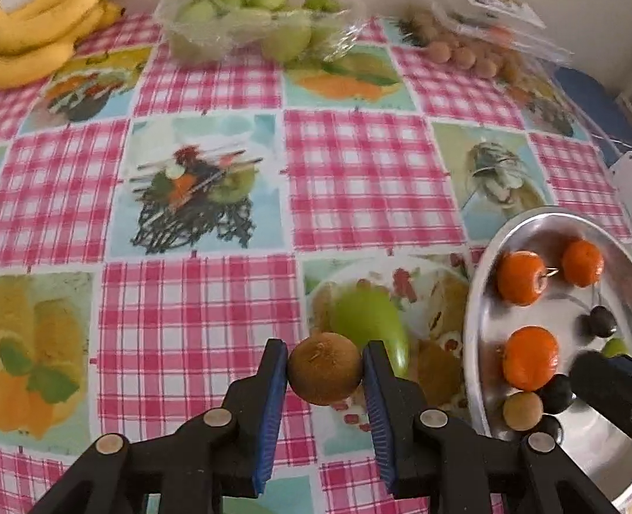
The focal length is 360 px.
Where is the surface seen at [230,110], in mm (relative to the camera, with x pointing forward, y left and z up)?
(261, 67, 114)

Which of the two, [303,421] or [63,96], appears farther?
[63,96]

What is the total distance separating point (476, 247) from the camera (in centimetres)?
24.3

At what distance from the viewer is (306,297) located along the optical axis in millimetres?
211

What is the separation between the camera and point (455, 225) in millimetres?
248

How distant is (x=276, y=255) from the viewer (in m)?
0.219

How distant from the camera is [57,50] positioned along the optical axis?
0.249 m

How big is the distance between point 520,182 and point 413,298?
0.163 m

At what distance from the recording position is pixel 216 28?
0.778 feet

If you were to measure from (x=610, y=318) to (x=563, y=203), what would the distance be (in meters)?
0.121

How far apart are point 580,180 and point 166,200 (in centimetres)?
38.7

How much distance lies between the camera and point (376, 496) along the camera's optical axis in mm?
167

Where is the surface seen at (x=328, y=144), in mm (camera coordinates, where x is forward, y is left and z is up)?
(260, -9, 84)

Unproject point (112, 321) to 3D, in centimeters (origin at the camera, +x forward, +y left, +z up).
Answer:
(18.7, 12.0, -3.8)

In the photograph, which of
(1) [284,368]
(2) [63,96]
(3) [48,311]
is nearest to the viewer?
(1) [284,368]

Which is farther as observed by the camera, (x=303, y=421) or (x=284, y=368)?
(x=303, y=421)

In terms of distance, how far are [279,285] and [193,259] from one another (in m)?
0.055

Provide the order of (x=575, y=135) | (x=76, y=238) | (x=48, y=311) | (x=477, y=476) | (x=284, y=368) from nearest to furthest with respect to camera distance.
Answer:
(x=477, y=476) < (x=284, y=368) < (x=48, y=311) < (x=76, y=238) < (x=575, y=135)

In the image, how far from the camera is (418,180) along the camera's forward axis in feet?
0.852

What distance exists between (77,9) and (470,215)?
40.9 centimetres

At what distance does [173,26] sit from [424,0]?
313mm

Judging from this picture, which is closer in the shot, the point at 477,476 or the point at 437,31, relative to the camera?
the point at 477,476

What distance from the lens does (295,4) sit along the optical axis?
32.0 centimetres
